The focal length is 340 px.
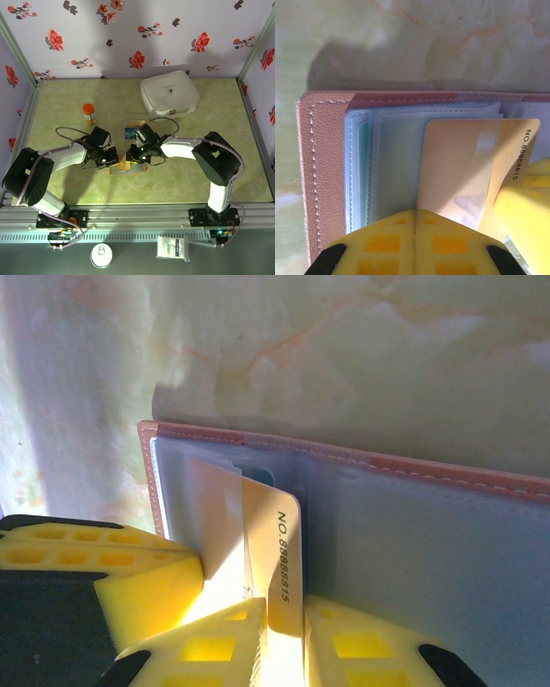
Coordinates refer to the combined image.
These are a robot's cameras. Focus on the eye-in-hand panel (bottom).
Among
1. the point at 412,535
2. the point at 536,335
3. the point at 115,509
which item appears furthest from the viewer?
the point at 115,509

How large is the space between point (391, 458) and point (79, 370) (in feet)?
0.545

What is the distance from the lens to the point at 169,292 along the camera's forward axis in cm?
11.0

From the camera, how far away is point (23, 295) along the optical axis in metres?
0.187

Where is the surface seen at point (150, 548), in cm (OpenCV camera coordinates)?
(-4.5, 2.4, 11.9)

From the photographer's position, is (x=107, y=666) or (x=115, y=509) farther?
(x=115, y=509)

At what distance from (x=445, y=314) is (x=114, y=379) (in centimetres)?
13.7

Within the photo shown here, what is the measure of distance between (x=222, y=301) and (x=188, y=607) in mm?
101

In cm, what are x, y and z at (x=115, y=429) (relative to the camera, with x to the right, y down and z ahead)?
(-7.9, -2.5, 16.3)

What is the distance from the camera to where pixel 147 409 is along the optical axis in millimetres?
139

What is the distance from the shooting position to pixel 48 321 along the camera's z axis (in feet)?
0.579

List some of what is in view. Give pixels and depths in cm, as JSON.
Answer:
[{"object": "yellow credit card", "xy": [279, 549], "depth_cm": 9.0}]

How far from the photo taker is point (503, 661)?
0.071 m

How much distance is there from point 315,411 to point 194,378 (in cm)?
4.9

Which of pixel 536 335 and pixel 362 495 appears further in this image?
pixel 362 495

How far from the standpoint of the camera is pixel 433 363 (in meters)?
0.066

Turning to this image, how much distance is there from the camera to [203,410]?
116 millimetres

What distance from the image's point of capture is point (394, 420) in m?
0.075
